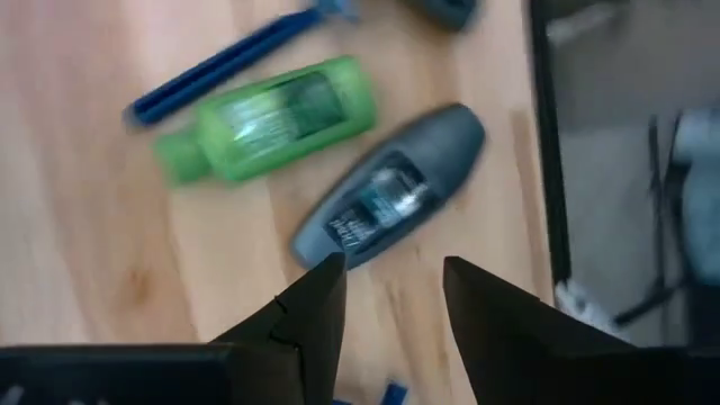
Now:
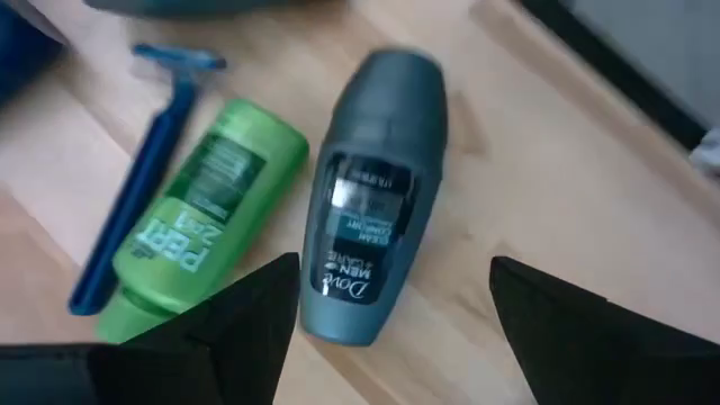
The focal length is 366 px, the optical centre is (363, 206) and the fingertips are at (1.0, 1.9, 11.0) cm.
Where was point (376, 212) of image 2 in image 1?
[395, 204]
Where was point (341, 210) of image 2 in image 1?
[374, 187]
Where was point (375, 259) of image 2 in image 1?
[373, 232]
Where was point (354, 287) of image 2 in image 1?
[348, 240]
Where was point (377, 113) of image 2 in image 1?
[438, 142]
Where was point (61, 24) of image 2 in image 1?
out of view
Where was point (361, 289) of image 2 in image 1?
[351, 244]
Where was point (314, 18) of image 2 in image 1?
[427, 36]
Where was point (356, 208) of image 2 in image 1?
[384, 192]
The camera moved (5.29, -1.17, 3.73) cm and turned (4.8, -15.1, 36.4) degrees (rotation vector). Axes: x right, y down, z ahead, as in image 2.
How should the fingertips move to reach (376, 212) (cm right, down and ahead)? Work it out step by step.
Same point in image 1: (395, 204)
Lens distortion: small
Without the rotation = (395, 204) rotated by (-4.8, 15.1, -36.4) degrees = (492, 183)
Parallax in x = 492 - 376 = 116 px
Pixels from centre = 492 - 363 = 129 px
Depth = (focal length * move right - pixels from centre * move ahead) / parallax = (366 * 5.29 - 129 * 3.73) / 116 = (1936.14 - 481.17) / 116 = 1454.97 / 116 = 12.5 cm
Right of the camera = (x - centre x) * depth / focal length = (376 - 363) * 12.5 / 366 = 0.4 cm
Down from the camera = (y - centre y) * depth / focal length = (212 - 206) * 12.5 / 366 = 0.2 cm
From the fingertips = (right, down, depth) - fingertips = (0.4, 0.2, 12.5) - (1.0, 1.9, 11.0) = (-0.6, -1.7, 1.5) cm
Would closing now pinch that exact spot? no
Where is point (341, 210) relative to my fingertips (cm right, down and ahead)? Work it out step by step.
Same point in image 1: (374, 187)
Lens distortion: small
Without the rotation = (374, 187) rotated by (-4.8, 15.1, -36.4) degrees = (462, 182)
Parallax in x = 462 - 341 = 121 px
Pixels from centre = 462 - 363 = 99 px
Depth = (focal length * move right - pixels from centre * move ahead) / parallax = (366 * 5.29 - 99 * 3.73) / 121 = (1936.14 - 369.27) / 121 = 1566.87 / 121 = 12.9 cm
Right of the camera = (x - centre x) * depth / focal length = (341 - 363) * 12.9 / 366 = -0.8 cm
Down from the camera = (y - centre y) * depth / focal length = (210 - 206) * 12.9 / 366 = 0.1 cm
From the fingertips = (right, down, depth) - fingertips = (-0.8, 0.1, 12.9) - (1.0, 1.9, 11.0) = (-1.8, -1.8, 1.9) cm
Would closing now pinch that exact spot? no
